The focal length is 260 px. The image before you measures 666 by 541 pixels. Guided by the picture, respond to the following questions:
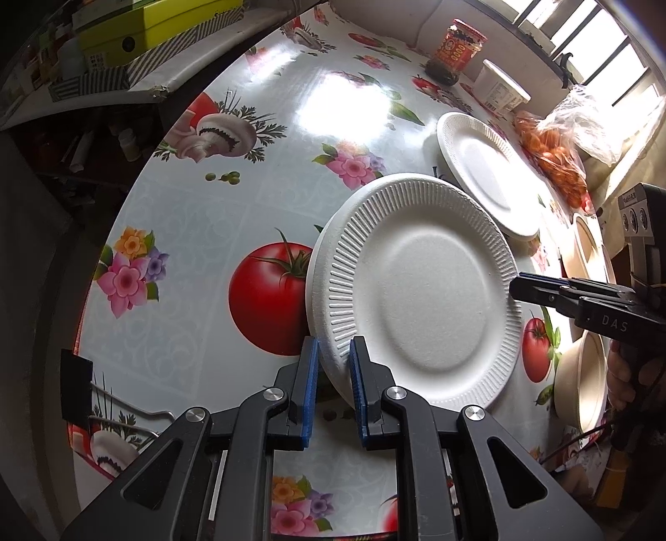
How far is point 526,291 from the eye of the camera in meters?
0.154

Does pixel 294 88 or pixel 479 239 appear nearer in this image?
pixel 479 239

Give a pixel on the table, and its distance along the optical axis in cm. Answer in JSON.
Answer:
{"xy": [187, 217], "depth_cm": 14.4}

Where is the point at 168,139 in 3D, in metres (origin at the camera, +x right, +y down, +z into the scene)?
(-0.123, -0.106, 0.143)

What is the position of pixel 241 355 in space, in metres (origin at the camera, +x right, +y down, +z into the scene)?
(-0.049, 0.041, 0.130)

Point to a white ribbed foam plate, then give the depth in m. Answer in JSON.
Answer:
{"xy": [416, 291], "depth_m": 0.157}

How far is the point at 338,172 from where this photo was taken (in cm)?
18.4

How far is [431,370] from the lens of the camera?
0.148 metres

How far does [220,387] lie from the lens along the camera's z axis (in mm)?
121

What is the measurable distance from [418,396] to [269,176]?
0.162m

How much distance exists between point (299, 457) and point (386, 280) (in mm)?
117

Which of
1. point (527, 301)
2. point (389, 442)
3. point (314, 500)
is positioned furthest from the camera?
point (527, 301)

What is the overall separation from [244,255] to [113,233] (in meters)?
0.097

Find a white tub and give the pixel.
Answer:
(499, 87)

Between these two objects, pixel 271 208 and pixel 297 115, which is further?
pixel 297 115

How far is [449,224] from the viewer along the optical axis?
17.4 cm

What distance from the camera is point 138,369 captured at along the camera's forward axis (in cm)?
10.9

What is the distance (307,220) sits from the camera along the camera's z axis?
0.541ft

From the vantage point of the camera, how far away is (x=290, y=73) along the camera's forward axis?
8.53 inches

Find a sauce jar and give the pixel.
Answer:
(456, 50)
